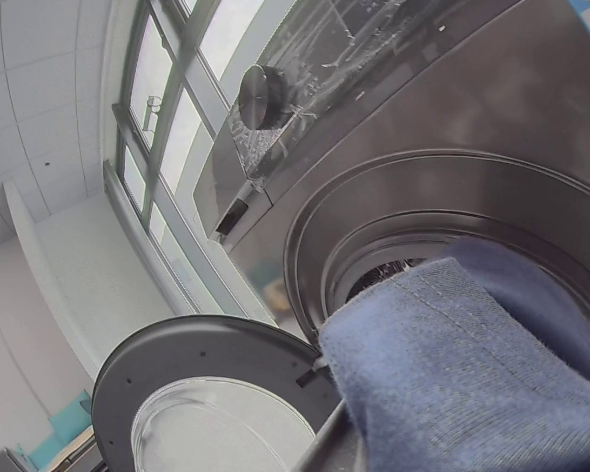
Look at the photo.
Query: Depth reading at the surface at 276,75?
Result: about 229 millimetres
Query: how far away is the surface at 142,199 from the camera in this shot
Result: about 3315 millimetres
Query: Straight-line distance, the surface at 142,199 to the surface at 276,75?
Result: about 3589 millimetres
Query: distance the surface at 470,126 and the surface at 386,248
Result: about 128 millimetres
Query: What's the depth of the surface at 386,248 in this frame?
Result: about 237 millimetres
